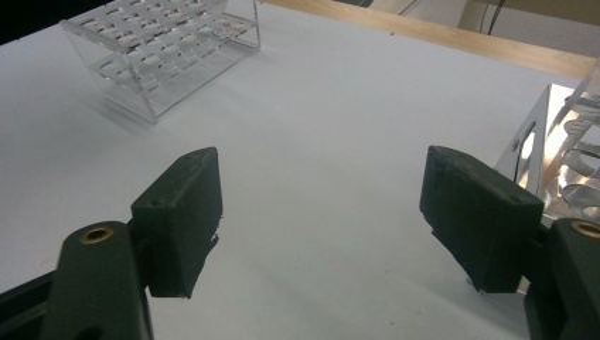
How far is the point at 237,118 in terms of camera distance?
0.903ft

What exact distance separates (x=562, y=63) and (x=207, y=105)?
1.319 feet

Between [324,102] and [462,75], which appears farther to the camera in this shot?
[462,75]

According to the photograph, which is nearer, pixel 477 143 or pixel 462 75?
pixel 477 143

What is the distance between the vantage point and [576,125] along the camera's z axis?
15.1cm

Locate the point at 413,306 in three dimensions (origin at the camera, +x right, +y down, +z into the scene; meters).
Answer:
(0.063, 0.075, 0.168)

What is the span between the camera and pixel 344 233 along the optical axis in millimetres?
199

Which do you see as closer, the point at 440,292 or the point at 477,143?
the point at 440,292

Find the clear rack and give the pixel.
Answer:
(163, 48)

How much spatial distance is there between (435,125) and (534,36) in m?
2.000

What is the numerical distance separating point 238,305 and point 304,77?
0.743 ft

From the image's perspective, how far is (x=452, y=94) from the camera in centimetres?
29.0

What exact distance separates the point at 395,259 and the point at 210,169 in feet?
0.452

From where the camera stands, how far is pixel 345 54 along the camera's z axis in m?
0.341

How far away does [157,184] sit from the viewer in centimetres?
7.9

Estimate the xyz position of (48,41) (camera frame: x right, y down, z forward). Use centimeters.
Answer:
(-31.3, -16.2, 38.2)

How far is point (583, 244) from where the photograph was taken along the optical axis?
6.1 centimetres

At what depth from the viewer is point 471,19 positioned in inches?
51.60
